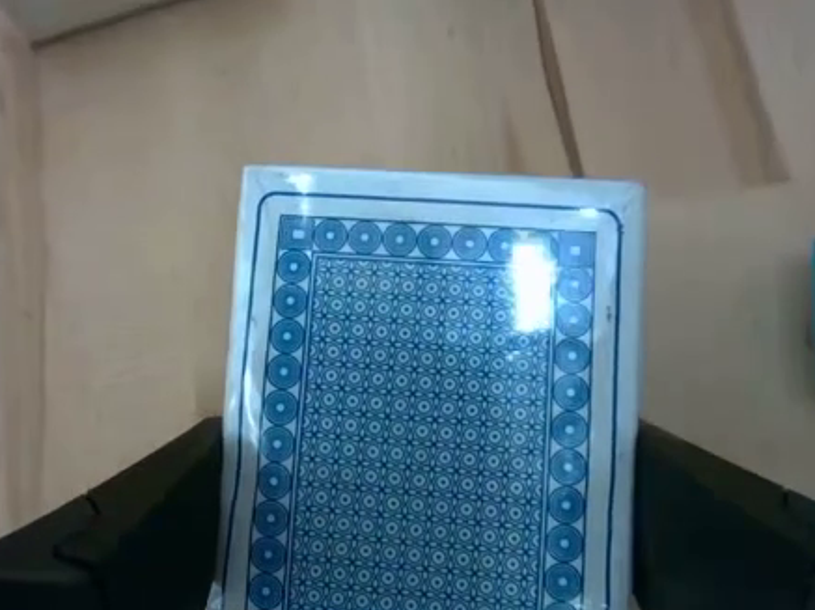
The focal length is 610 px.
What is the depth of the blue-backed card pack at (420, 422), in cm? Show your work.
Real span ≈ 6.1 cm
Edges: (224, 414), (635, 432)
Span in the image = √((635 - 224)² + (432 - 414)²) = 411 px
Depth = focal length × real span / span in the image = 610 × 6.1 / 411 = 9.1 cm
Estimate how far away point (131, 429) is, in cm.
11.4
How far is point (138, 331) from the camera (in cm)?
11.9
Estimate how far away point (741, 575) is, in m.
0.069
